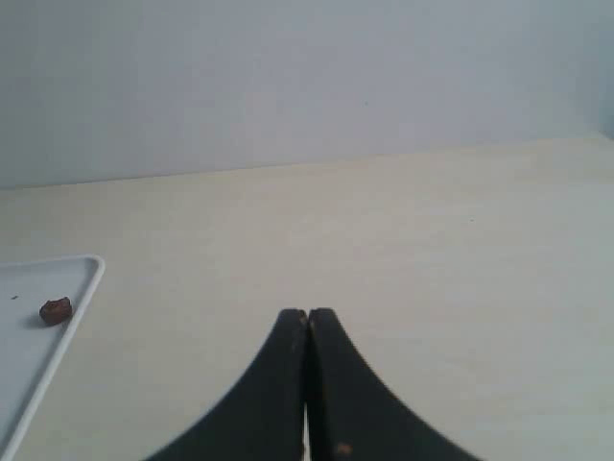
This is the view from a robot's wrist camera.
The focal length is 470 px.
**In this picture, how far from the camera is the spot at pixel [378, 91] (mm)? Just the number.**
626

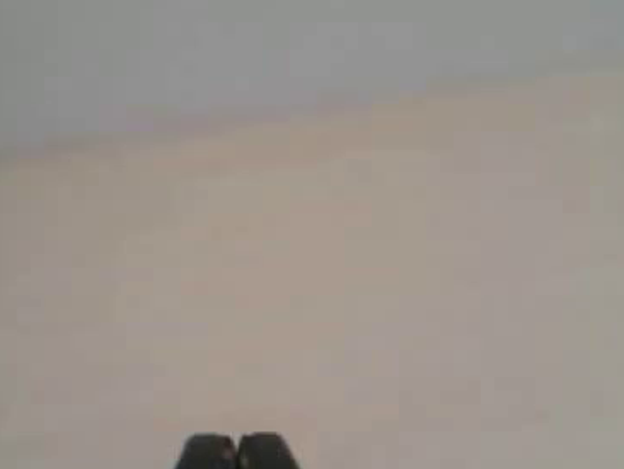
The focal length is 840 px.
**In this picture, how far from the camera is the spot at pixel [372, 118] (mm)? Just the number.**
559

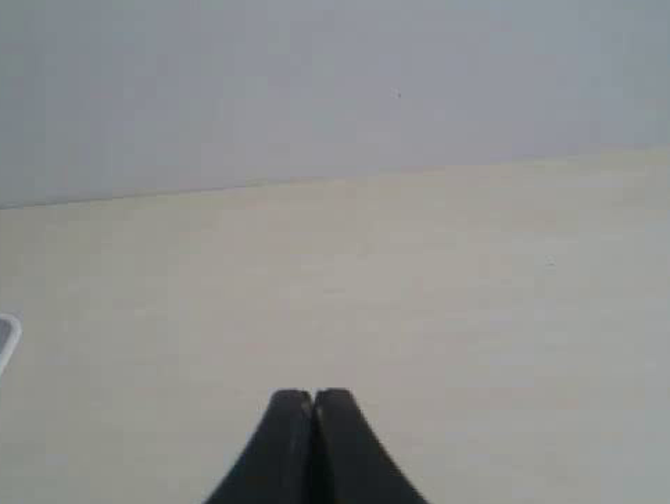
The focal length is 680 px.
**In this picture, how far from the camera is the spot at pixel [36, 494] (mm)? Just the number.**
359

